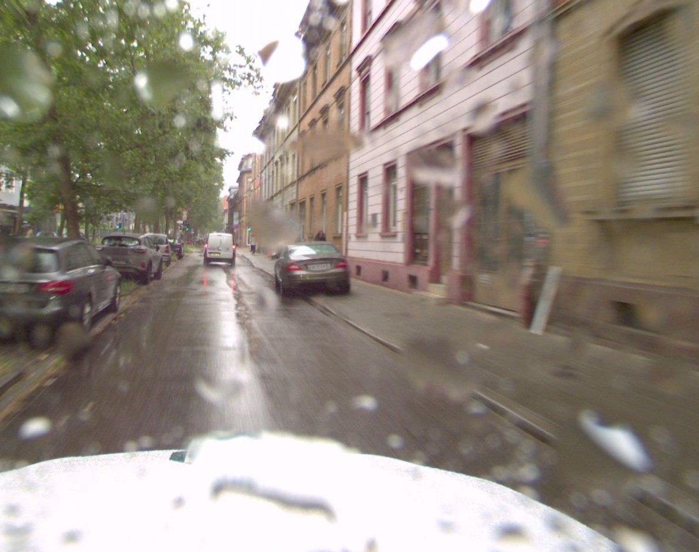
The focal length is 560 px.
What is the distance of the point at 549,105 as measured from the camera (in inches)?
359

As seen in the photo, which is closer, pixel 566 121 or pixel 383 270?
pixel 566 121

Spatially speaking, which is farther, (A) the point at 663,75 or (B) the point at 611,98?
(B) the point at 611,98

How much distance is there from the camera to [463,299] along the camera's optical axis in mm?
12014

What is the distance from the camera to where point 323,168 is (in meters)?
25.4

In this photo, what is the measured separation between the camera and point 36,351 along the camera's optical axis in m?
6.66

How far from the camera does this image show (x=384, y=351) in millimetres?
7956

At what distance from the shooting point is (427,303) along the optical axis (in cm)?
1240

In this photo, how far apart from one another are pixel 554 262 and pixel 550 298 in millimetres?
518

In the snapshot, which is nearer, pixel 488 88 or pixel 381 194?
pixel 488 88

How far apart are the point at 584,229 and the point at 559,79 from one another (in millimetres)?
2215

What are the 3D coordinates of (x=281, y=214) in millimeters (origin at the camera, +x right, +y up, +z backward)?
(-4910, 4185, -38710)

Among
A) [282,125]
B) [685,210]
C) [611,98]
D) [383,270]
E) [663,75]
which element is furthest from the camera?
[282,125]

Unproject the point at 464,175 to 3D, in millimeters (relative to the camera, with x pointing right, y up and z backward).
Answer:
(2102, 2000, -11993)

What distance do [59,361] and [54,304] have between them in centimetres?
84

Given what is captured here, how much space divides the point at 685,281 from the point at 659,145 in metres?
1.65

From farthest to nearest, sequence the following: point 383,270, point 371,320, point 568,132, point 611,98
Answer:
point 383,270, point 371,320, point 568,132, point 611,98

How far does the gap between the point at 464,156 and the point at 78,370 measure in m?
8.46

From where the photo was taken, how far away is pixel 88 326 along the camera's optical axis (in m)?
7.77

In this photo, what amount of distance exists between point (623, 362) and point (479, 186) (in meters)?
5.40

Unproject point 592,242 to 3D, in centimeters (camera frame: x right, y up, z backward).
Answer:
(299, 46, -835)

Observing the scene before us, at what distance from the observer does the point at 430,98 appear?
13.7 m

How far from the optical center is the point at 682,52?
7.00 meters
